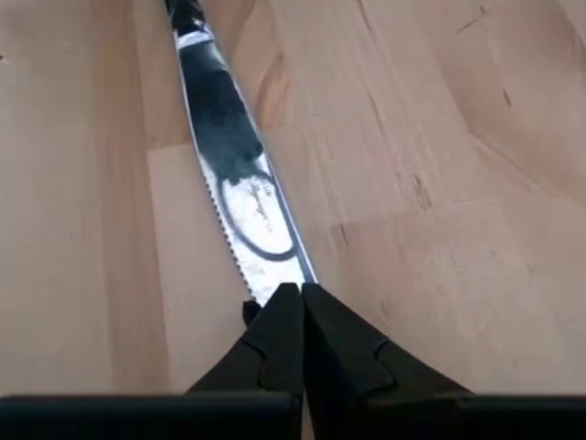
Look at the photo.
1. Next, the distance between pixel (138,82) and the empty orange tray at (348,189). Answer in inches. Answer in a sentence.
I don't see the empty orange tray anywhere in the frame.
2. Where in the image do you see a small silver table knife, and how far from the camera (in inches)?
(230,184), 5.2in
